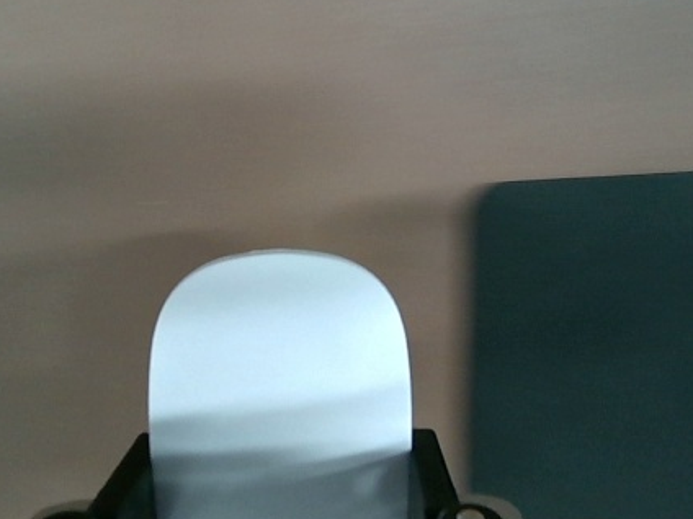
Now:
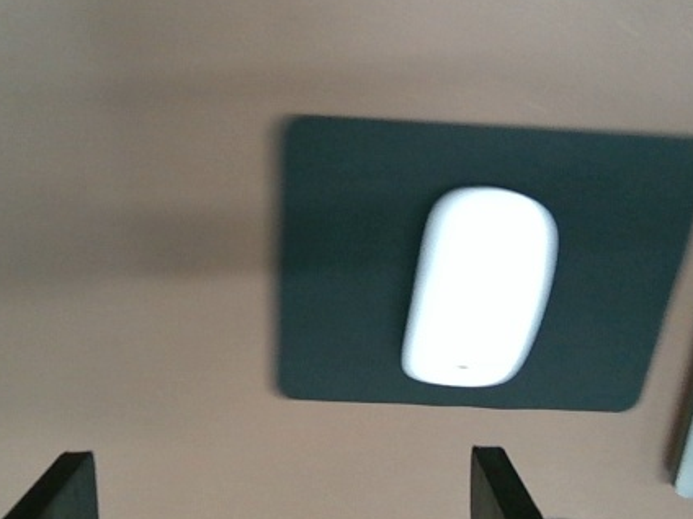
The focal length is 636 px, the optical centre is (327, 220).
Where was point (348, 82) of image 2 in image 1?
[579, 134]
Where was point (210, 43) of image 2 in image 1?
[385, 97]
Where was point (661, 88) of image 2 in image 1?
out of view
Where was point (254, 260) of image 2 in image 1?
[446, 402]
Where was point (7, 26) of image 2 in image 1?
[87, 101]
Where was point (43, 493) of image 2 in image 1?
on the gripper
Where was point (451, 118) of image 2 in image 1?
out of view
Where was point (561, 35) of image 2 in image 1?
out of view
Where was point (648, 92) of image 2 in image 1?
out of view
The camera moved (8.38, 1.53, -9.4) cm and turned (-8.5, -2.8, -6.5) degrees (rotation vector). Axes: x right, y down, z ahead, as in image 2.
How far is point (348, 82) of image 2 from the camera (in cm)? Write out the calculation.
In image 1: (579, 134)
Lens distortion: small
Corrected for the turn = (579, 134) rotated by (8.5, 2.8, 6.5) degrees = (638, 65)
Disparity in x = 638 - 348 = 290 px
Pixels from centre = 638 - 327 = 311 px
Depth = (focal length * move right - pixels from centre * move ahead) / disparity = (636 * 8.38 - 311 * (-9.4)) / 290 = (5329.68 - (-2923.4)) / 290 = 8253.08 / 290 = 28.5 cm
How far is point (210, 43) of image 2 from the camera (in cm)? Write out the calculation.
In image 1: (385, 97)
Lens distortion: small
Corrected for the turn = (385, 97) rotated by (8.5, 2.8, 6.5) degrees = (439, 4)
Disparity in x = 439 - 210 = 229 px
Pixels from centre = 439 - 327 = 112 px
Depth = (focal length * move right - pixels from centre * move ahead) / disparity = (636 * 8.38 - 112 * (-9.4)) / 229 = (5329.68 - (-1052.8)) / 229 = 6382.48 / 229 = 27.9 cm
